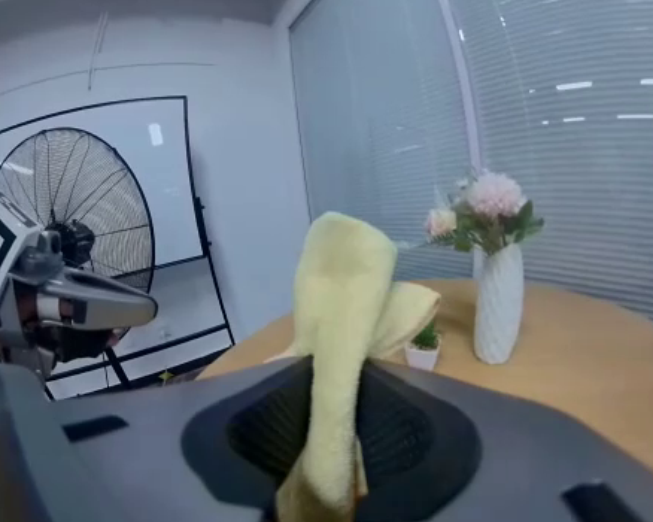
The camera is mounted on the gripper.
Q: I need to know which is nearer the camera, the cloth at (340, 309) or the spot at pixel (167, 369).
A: the cloth at (340, 309)
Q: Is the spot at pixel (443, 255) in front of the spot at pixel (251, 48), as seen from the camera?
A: yes
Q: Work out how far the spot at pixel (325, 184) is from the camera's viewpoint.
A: 1.288 m
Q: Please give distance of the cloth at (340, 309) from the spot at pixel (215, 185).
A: 1.512 m
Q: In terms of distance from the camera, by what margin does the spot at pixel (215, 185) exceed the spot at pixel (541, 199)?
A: 0.870 m
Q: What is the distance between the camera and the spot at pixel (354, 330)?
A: 0.104 m
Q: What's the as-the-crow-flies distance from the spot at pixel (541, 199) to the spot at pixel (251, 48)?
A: 2.077 m
